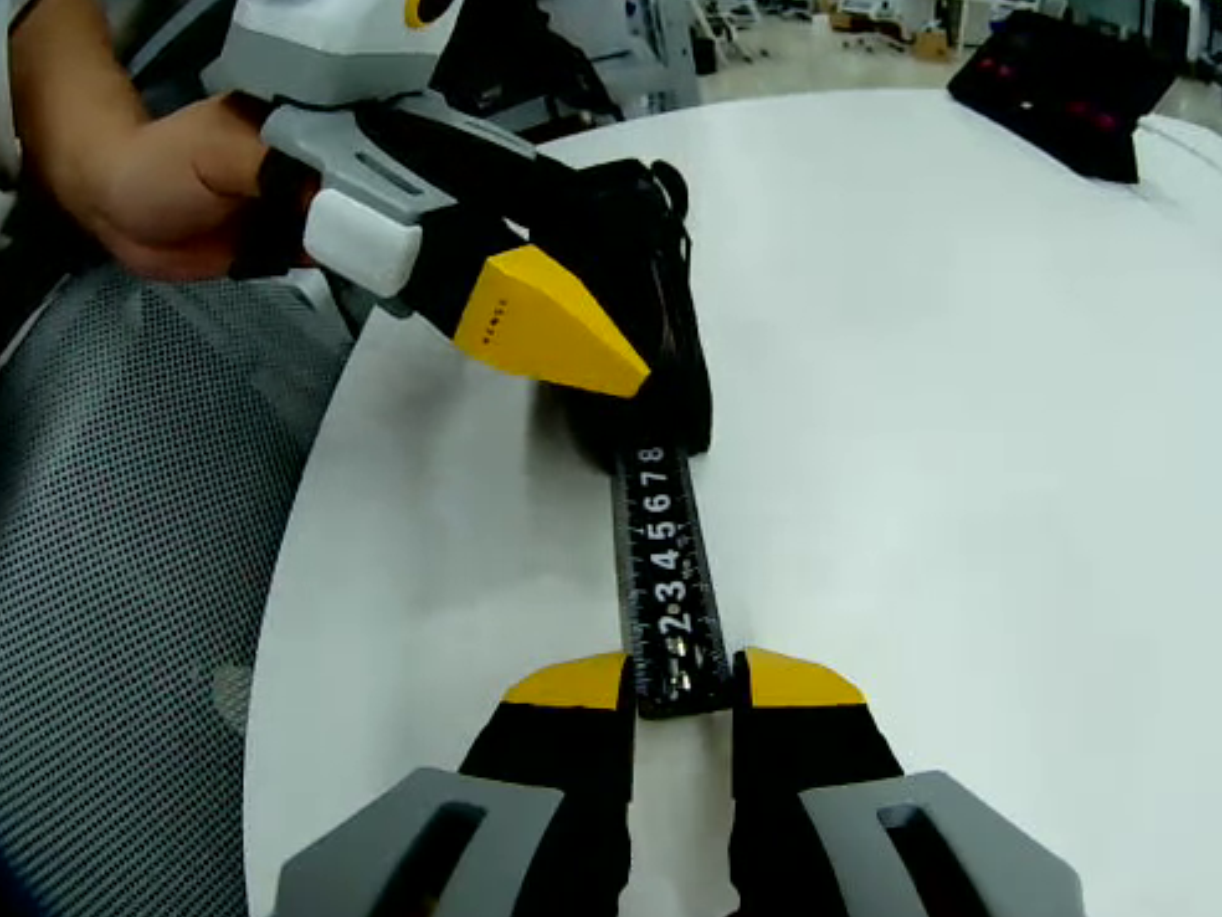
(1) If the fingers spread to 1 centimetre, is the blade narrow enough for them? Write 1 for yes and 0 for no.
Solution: 0
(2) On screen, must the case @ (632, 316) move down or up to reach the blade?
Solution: down
